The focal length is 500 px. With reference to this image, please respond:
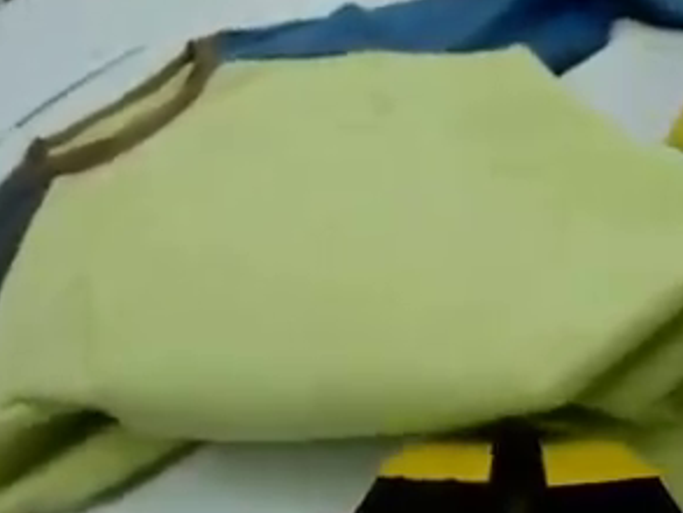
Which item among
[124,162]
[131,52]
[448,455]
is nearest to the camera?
[448,455]

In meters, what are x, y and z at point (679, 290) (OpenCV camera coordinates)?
(0.067, 0.008, 0.083)

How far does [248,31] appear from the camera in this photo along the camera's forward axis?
296 millimetres

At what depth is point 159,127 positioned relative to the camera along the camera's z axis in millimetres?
236

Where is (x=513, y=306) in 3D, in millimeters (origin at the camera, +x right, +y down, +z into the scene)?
(34, 10, 96)

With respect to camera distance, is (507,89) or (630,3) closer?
(507,89)

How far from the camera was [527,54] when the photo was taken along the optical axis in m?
0.212

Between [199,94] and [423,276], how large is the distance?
19.4cm

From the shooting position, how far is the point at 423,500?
8.2 cm

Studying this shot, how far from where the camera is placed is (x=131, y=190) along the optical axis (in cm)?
20.5

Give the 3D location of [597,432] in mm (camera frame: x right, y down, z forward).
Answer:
(56, 42, 99)

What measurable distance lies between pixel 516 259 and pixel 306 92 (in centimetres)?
16.4

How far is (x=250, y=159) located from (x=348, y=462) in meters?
0.128

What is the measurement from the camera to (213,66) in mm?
268

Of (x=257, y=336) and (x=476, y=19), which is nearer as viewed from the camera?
(x=257, y=336)

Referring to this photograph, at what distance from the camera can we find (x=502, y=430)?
101mm

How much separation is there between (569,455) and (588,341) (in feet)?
0.080

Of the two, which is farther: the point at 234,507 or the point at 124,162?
the point at 124,162

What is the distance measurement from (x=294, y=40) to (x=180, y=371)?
22.6 cm

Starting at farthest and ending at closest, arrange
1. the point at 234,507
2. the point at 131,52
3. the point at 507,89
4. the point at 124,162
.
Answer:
1. the point at 131,52
2. the point at 124,162
3. the point at 507,89
4. the point at 234,507

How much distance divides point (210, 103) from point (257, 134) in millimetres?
46

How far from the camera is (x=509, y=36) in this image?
25.7cm

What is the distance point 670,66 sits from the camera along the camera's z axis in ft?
0.747
